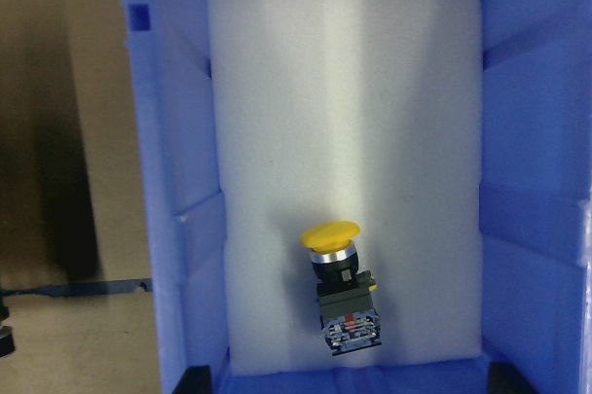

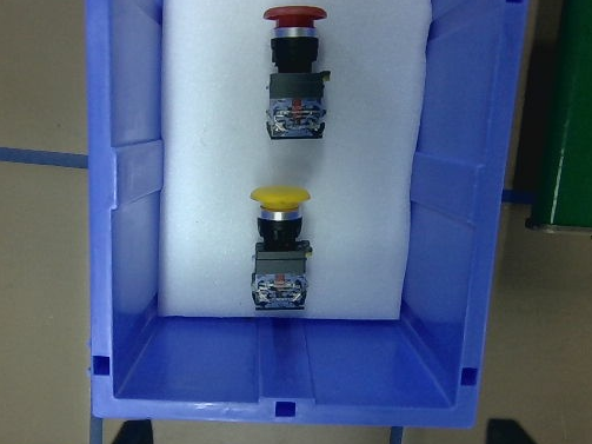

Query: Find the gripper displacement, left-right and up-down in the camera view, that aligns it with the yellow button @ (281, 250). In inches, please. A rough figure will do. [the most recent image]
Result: To center the yellow button @ (281, 250) on the tool axis, the gripper moves 1 inch to the left and 1 inch up.
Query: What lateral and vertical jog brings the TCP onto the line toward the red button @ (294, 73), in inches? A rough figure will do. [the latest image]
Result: In the wrist camera view, aligning the jaws with the red button @ (294, 73) takes a move of 0 inches to the left and 5 inches up.
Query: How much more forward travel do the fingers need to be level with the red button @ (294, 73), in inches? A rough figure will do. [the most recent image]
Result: The fingertips would come level with the red button @ (294, 73) after a forward move of 7 inches.
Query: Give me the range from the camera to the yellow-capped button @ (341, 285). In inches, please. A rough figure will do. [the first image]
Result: The distance between the camera and the yellow-capped button @ (341, 285) comes out to 11 inches.
